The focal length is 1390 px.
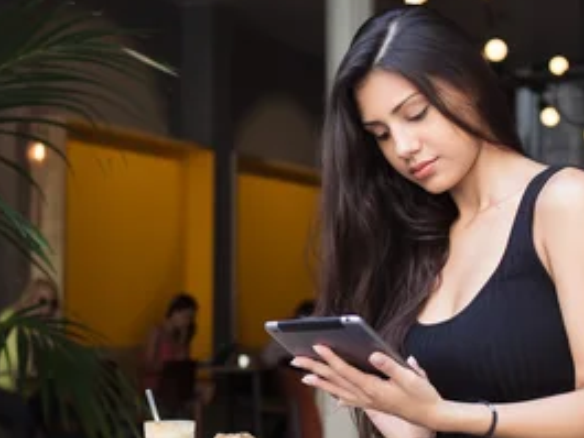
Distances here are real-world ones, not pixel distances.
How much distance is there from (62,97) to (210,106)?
29.6ft

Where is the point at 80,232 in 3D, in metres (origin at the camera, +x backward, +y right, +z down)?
(-11.31, -1.73, 0.11)

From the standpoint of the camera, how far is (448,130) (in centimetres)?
193

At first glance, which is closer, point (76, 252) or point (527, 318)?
point (527, 318)

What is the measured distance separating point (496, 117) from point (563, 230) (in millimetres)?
243

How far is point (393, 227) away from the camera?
2.14 metres

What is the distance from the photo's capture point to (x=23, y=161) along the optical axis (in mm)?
9836

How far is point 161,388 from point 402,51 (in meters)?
6.11

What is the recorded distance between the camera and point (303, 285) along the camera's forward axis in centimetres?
1463

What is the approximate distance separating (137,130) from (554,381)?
967 centimetres

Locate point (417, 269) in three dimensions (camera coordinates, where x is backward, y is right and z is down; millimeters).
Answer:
(-2095, 188, 76)

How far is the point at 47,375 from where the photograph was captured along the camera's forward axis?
296cm

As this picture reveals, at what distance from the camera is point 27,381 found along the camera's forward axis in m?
3.26

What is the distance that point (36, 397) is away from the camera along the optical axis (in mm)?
8069

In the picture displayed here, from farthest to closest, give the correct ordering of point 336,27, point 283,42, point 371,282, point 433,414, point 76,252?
point 283,42 → point 76,252 → point 336,27 → point 371,282 → point 433,414

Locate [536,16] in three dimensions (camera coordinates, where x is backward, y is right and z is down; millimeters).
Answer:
(-12450, 2142, -1773)

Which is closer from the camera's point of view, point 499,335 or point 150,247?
point 499,335

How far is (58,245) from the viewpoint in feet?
34.2

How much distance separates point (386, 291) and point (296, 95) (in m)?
11.6

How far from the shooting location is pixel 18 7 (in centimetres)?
311

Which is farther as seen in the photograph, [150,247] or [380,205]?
[150,247]

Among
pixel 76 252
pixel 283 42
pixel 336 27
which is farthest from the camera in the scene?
pixel 283 42

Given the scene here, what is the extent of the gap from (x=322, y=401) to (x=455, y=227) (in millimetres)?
3820
